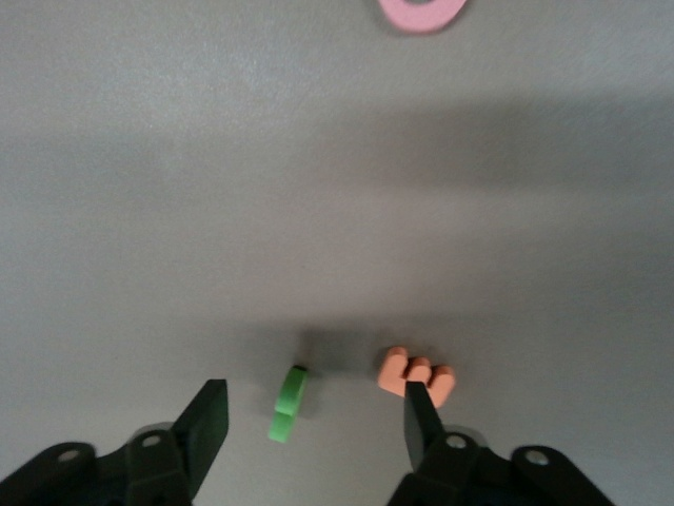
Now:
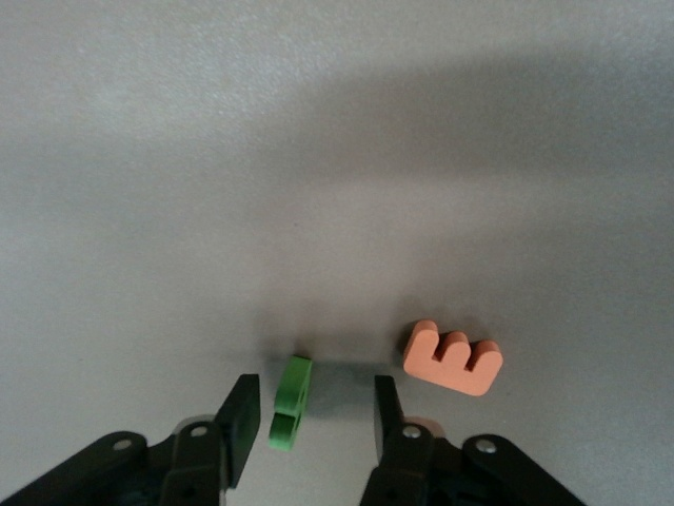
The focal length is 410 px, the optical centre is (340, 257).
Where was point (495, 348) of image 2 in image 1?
[450, 372]
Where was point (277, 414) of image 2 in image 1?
[277, 413]
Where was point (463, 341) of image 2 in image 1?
[426, 364]
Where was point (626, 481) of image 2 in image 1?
hidden
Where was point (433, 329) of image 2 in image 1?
[403, 354]
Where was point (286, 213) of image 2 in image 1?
[296, 257]
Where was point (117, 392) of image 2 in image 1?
[143, 387]
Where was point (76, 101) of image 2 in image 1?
[142, 161]
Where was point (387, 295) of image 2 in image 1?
[369, 325]
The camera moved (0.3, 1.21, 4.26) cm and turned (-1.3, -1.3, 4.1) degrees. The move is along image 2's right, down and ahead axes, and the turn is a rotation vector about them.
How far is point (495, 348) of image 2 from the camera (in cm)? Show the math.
In image 1: (450, 372)
Lens distortion: small
Corrected for the turn = (450, 372) rotated by (1.3, 1.3, -4.1) degrees = (467, 354)
Shift in x = 467 - 495 = -28 px
Pixels from centre = 467 - 340 = 127 px
Depth = (focal length * move right - pixels from centre * move ahead) / shift = (410 * 0.3 - 127 * 4.26) / (-28) = (123 - 541.02) / (-28) = -418.02 / (-28) = 14.9 cm
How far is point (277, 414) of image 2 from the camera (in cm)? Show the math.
In image 1: (277, 413)
Lens distortion: small
Corrected for the turn = (277, 413) rotated by (1.3, 1.3, -4.1) degrees = (298, 406)
Shift in x = 298 - 277 = 21 px
Pixels from centre = 298 - 340 = -42 px
Depth = (focal length * move right - pixels from centre * move ahead) / shift = (410 * 0.3 - (-42) * 4.26) / 21 = (123 - (-178.92)) / 21 = 301.92 / 21 = 14.4 cm
